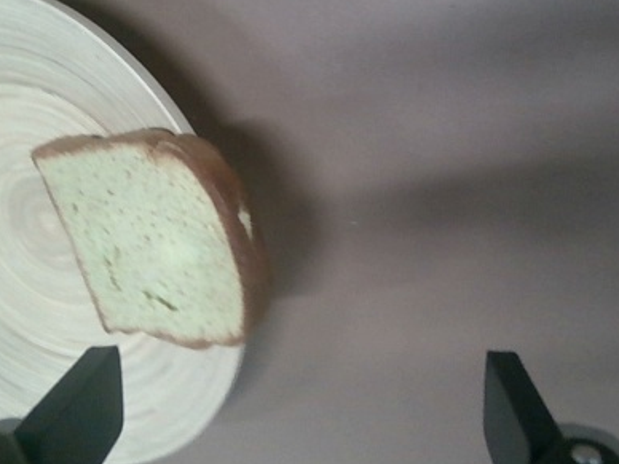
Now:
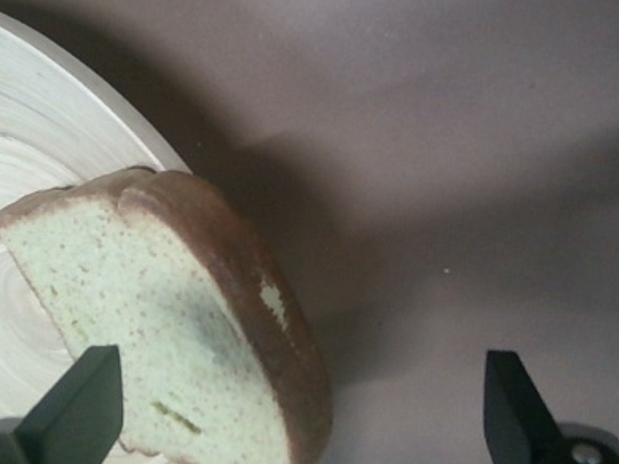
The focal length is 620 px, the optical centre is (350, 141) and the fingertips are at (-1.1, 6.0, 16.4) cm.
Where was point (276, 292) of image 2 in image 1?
[248, 216]
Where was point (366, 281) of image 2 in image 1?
[301, 225]
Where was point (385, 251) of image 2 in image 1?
[317, 207]
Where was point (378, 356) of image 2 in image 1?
[302, 279]
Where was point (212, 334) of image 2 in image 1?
[203, 238]
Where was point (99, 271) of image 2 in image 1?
[123, 194]
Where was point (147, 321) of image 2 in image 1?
[155, 229]
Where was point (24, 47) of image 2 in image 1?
[91, 36]
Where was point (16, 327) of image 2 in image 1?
[24, 238]
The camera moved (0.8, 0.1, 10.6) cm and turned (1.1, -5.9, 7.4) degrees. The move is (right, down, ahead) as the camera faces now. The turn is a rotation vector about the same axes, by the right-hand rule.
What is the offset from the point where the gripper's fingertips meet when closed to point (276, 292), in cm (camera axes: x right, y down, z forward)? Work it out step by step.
Same point in image 1: (248, 216)
Lens distortion: small
Corrected for the turn = (248, 216) rotated by (-1.1, 5.9, -7.4) degrees = (323, 236)
Shift in y = 236 - 292 = -56 px
Pixels from centre = 236 - 141 = 95 px
Depth = (focal length × move down - pixels from centre × move ahead) / shift = (620 × 0.1 - 95 × 10.6) / (-56) = (62 - 1007) / (-56) = -945 / (-56) = 16.9 cm
Right of the camera = (x - centre x) × depth / focal length = (276 - 350) × 16.9 / 620 = -2.0 cm
Down from the camera = (y - centre y) × depth / focal length = (292 - 141) × 16.9 / 620 = 4.1 cm
Offset = (right, down, depth) - fingertips = (-2.0, 4.1, 16.9) - (-1.1, 6.0, 16.4) = (-0.9, -1.9, 0.5) cm
Is that point where the fingertips would close? maybe
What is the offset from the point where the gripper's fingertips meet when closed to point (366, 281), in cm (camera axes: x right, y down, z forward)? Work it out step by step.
Same point in image 1: (301, 225)
Lens distortion: small
Corrected for the turn = (301, 225) rotated by (-1.1, 5.9, -7.4) degrees = (377, 238)
Shift in y = 238 - 281 = -43 px
Pixels from centre = 238 - 141 = 97 px
Depth = (focal length × move down - pixels from centre × move ahead) / shift = (620 × 0.1 - 97 × 10.6) / (-43) = (62 - 1028.2) / (-43) = -966.2 / (-43) = 22.5 cm
Right of the camera = (x - centre x) × depth / focal length = (366 - 350) × 22.5 / 620 = 0.6 cm
Down from the camera = (y - centre y) × depth / focal length = (281 - 141) × 22.5 / 620 = 5.1 cm
Offset = (right, down, depth) - fingertips = (0.6, 5.1, 22.5) - (-1.1, 6.0, 16.4) = (1.7, -0.9, 6.1) cm
Is that point where the fingertips would close? no
